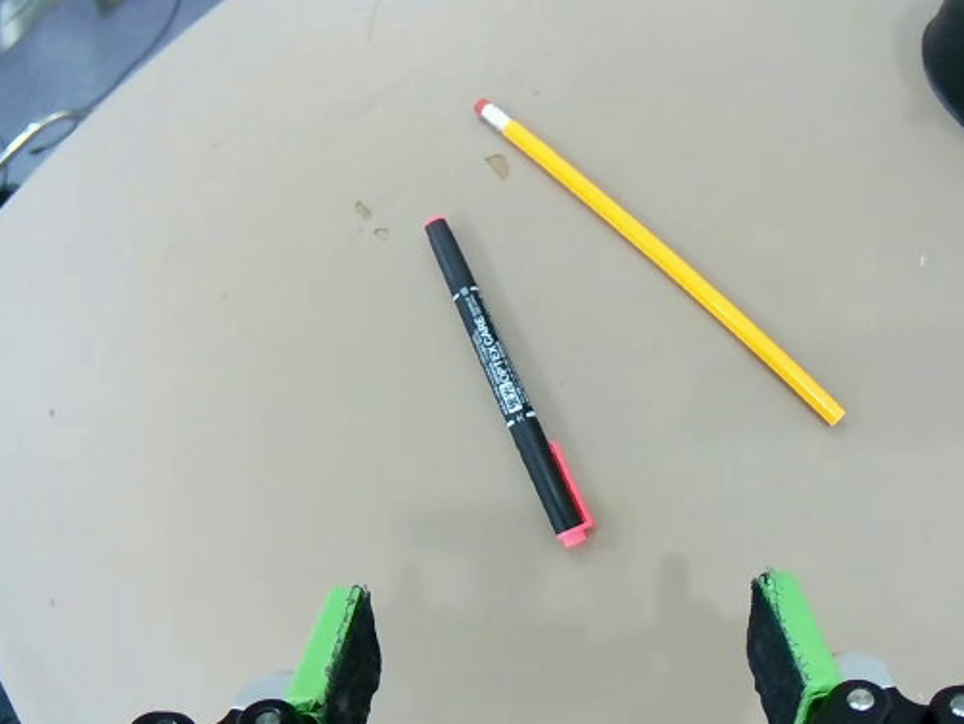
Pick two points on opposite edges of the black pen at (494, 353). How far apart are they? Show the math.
Real size ≈ 13.2 cm
Edges: (434, 220), (579, 542)
Size in the image = √((579 - 434)² + (542 - 220)²) = 353 px
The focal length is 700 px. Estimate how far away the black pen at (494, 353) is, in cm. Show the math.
Depth = focal length × real size / size in the image = 700 × 13.2 / 353 = 26.2 cm
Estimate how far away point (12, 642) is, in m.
0.283
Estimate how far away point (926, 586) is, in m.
0.224
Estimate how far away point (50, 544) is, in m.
0.283
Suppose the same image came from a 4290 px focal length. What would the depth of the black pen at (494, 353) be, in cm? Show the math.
Depth = focal length × real size / size in the image = 4290 × 13.2 / 353 = 160.4 cm
